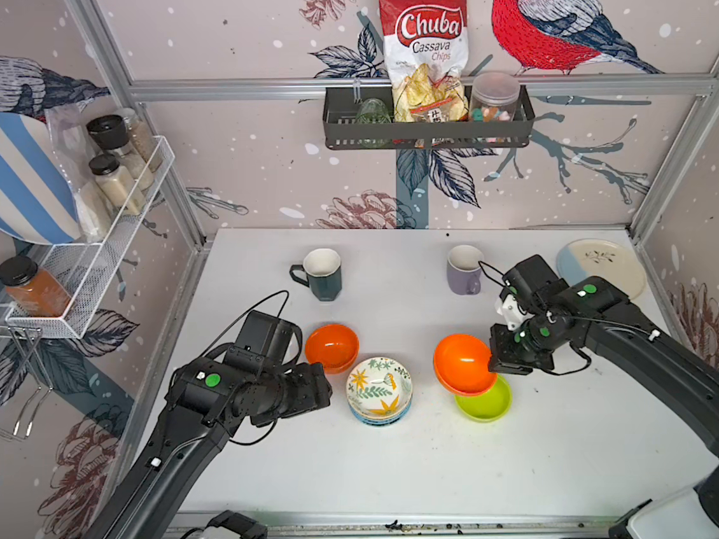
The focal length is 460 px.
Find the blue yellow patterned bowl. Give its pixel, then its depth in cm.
(394, 420), 84.3 cm
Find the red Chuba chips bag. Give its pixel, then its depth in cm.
(425, 25), 80.4 cm
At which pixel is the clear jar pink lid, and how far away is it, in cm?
(495, 95), 82.9 cm
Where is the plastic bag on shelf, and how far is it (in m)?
(70, 125), 0.723 m
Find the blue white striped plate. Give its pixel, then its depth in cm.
(10, 166), 68.0 cm
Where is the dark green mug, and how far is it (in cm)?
(321, 268), 106.7 cm
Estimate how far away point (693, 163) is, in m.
1.052
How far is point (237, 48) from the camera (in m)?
0.916
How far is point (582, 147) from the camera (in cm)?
111.8
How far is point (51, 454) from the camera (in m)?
0.775
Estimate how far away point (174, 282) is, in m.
1.185
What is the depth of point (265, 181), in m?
1.170
